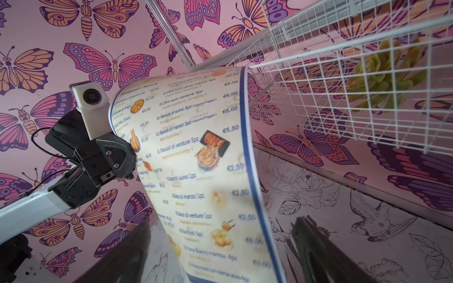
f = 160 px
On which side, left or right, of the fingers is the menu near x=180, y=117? left
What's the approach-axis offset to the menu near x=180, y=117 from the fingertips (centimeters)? 5.8 centimeters
